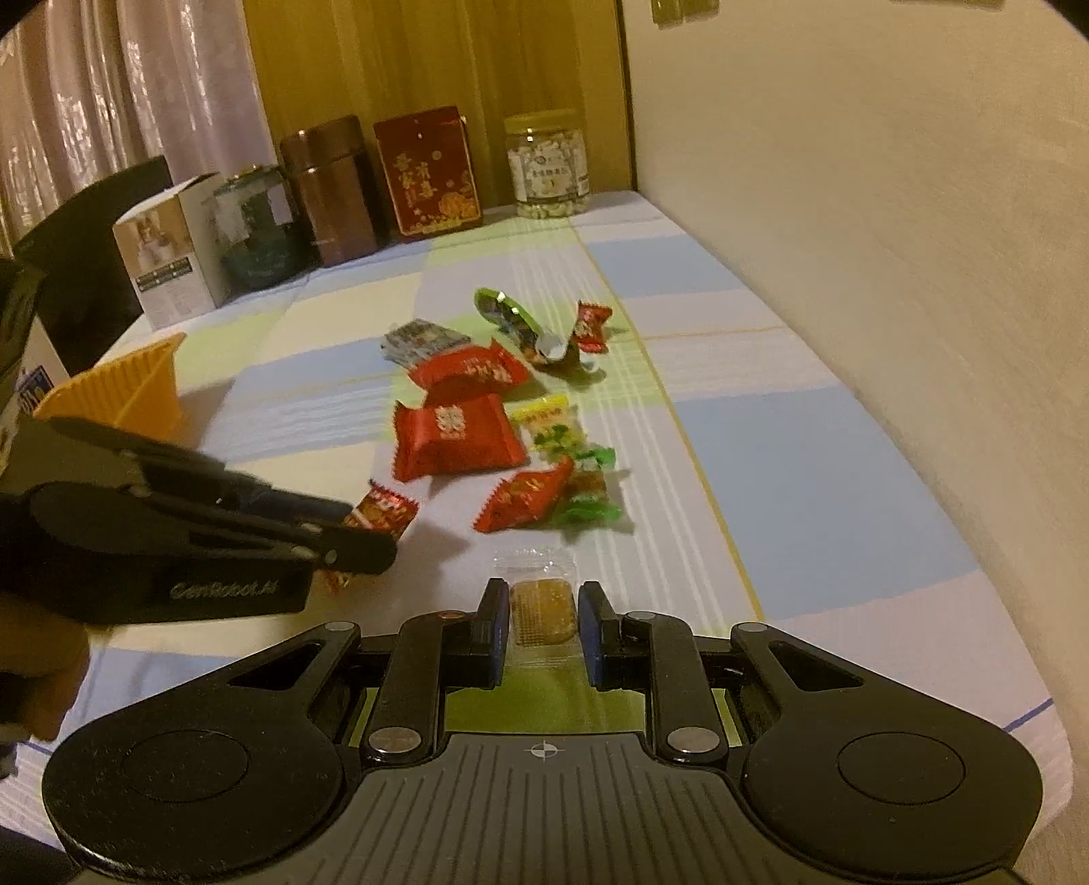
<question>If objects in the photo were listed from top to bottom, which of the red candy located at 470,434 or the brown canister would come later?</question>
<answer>the red candy</answer>
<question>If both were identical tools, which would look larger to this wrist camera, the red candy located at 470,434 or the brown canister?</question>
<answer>the red candy</answer>
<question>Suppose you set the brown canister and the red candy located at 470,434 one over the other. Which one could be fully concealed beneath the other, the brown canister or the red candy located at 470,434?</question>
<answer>the red candy</answer>
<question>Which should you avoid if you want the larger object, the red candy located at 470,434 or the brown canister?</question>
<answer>the red candy</answer>
